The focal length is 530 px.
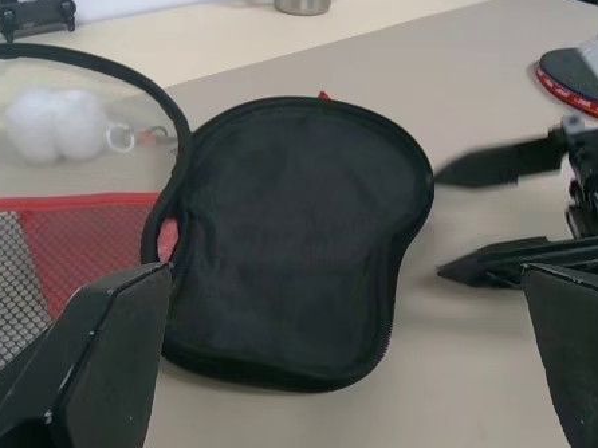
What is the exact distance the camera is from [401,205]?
34.5cm

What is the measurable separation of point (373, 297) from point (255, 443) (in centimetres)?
9.9

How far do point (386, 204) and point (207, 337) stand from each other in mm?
154

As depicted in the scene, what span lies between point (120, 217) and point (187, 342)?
102mm

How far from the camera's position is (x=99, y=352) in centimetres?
6.8

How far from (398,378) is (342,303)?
0.162 feet

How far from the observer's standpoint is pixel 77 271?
28.6 centimetres

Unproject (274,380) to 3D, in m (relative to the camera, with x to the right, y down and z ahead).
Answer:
(-0.011, 0.072, 0.241)

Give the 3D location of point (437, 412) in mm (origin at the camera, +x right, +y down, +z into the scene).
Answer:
(63, 85, 236)

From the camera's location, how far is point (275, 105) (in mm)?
436

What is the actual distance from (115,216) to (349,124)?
199 millimetres

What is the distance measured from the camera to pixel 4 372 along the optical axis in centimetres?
6.4

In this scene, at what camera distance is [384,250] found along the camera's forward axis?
30.7 cm

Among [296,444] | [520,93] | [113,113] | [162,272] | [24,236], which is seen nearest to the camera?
[162,272]

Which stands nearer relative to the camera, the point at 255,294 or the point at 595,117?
the point at 255,294

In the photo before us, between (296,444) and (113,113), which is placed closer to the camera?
(296,444)

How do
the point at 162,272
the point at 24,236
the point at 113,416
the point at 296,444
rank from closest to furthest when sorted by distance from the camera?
the point at 113,416 < the point at 162,272 < the point at 296,444 < the point at 24,236

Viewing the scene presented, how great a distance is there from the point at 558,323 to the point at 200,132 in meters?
0.346

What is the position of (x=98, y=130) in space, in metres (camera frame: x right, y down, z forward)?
(-0.145, -0.067, 0.386)

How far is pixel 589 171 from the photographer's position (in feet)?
0.849

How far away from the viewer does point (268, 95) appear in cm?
48.7

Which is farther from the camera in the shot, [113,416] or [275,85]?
[275,85]

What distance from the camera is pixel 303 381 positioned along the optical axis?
0.786ft
